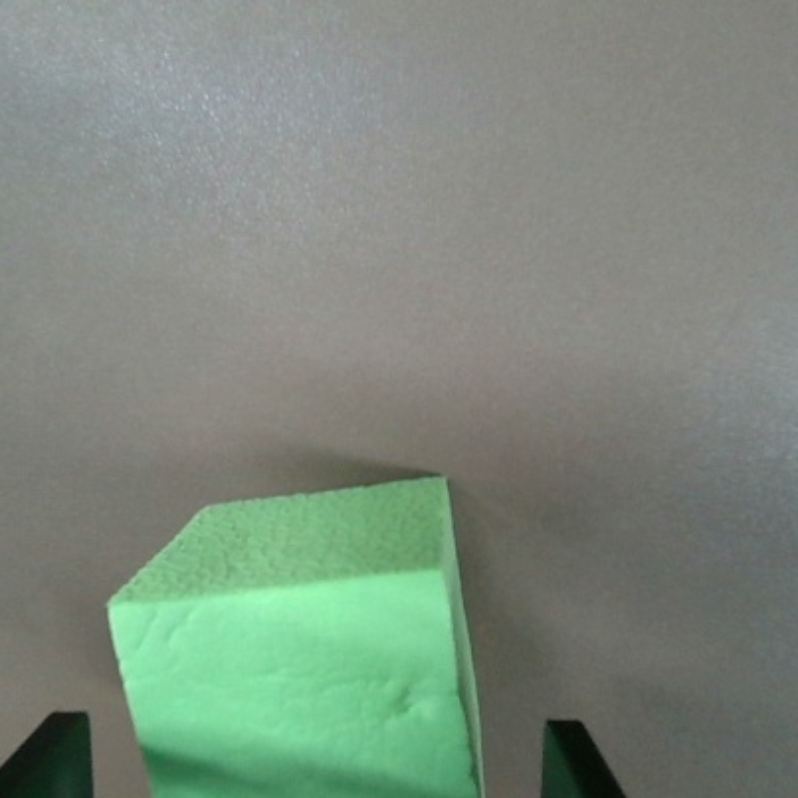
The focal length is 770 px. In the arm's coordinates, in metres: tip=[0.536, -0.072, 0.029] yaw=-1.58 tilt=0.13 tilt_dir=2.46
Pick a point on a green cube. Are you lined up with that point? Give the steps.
Green cube: pixel (303, 694)
Going straight down, the gripper lands at: (318, 757)
Error right in the image ~ 0.002 m
Error up in the image ~ 0.028 m
Image right, in the arm's axes = (cos(yaw), sin(yaw)) = (cos(-1.58), sin(-1.58)) = (-0.009, -1.000)
Image up, in the arm's axes = (-sin(yaw), cos(yaw)) = (1.000, -0.009)
Move = error right * image right + error up * image up = 0.002 * (-0.009, -1.000) + 0.028 * (1.000, -0.009) = (0.028, -0.002) m
Goal = tip + move = (0.536, -0.072) + (0.028, -0.002) = (0.564, -0.074) m
Distance to move = sqrt(0.028**2 + (-0.002)**2) = 0.028 m
Lined up (within 0.02 m)? 0.028 >= 0.02, so no
